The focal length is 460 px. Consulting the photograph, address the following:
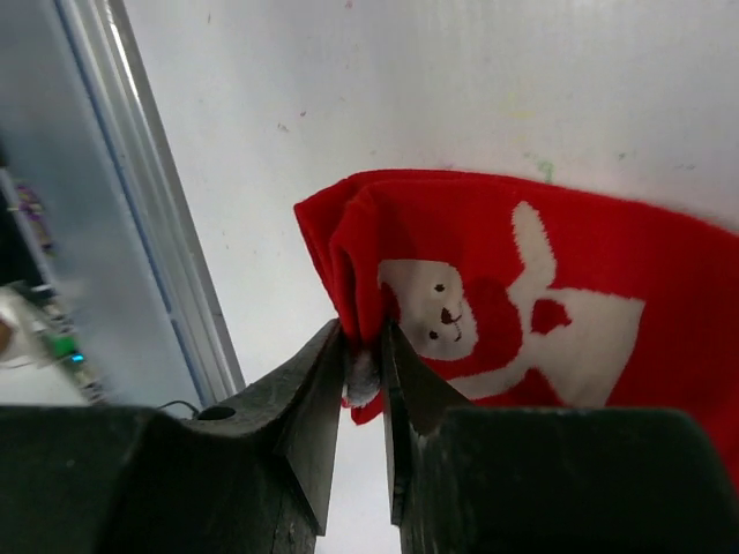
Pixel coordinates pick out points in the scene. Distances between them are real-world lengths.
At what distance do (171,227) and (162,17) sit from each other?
0.404 ft

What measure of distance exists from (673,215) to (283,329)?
188 millimetres

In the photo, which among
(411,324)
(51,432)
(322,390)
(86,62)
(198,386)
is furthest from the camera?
(198,386)

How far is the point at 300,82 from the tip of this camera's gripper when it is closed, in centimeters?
9.2

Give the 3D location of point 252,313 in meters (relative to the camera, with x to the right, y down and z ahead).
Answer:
(-0.072, 0.022, 0.258)

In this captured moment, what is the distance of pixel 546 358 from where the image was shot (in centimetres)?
12.7

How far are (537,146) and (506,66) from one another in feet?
0.07

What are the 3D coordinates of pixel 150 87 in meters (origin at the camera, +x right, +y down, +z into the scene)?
(-0.123, -0.102, 0.244)

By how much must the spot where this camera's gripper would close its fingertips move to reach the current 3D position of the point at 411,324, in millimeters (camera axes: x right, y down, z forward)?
(16, -2, -2)

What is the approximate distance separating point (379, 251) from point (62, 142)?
1.231 feet

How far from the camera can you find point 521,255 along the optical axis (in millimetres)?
121

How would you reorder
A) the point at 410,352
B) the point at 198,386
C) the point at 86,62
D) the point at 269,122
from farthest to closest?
the point at 198,386 > the point at 86,62 > the point at 269,122 > the point at 410,352

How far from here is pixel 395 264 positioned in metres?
0.14

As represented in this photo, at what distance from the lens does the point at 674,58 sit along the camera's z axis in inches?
3.51

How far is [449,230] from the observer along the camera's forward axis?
12.8cm

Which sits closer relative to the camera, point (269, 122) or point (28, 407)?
point (28, 407)

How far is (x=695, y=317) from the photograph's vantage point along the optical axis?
0.322 ft

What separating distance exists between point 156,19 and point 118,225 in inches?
7.48

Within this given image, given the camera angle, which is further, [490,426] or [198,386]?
[198,386]

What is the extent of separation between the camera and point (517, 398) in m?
0.14

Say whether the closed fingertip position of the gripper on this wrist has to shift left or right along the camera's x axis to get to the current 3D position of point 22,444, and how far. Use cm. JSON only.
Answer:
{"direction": "left", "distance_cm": 2.1}

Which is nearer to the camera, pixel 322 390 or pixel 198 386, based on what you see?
pixel 322 390

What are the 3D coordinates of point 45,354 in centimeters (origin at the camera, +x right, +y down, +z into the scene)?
(-59.9, 14.4, 80.7)

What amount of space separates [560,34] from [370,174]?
0.203 feet

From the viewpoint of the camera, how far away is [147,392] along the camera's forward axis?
0.50m

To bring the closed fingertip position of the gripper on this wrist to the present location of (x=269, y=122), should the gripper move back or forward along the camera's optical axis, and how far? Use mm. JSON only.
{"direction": "forward", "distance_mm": 35}

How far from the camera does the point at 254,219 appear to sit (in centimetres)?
21.9
